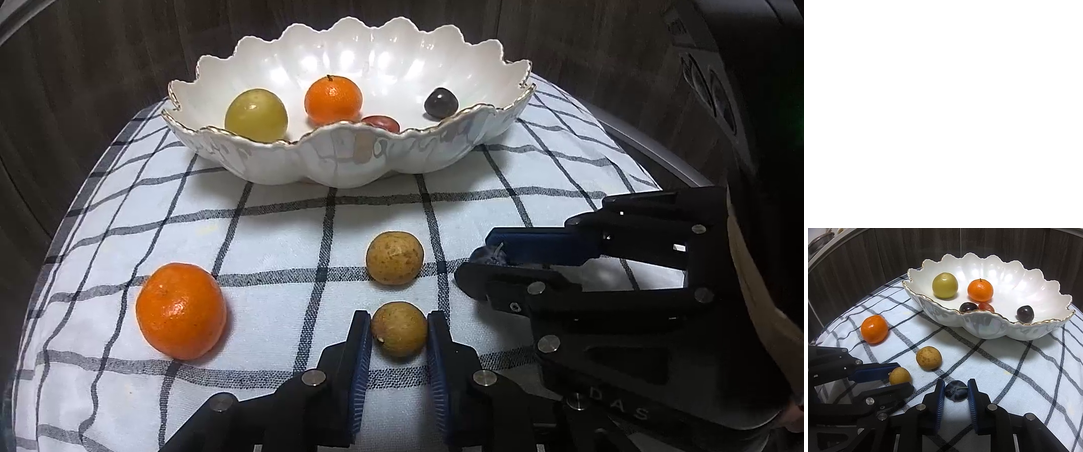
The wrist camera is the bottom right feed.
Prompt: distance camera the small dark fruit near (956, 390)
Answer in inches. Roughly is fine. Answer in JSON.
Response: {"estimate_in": 4}

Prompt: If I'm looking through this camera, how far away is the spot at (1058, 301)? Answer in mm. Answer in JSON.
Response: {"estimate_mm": 145}

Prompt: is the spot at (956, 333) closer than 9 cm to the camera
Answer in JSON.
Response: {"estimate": false}

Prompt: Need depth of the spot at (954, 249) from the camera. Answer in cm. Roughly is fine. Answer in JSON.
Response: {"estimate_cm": 48}

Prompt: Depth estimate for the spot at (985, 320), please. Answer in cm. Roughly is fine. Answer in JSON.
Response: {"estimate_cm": 10}

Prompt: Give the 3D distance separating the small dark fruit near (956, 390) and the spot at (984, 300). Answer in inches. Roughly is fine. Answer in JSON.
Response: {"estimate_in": 6}

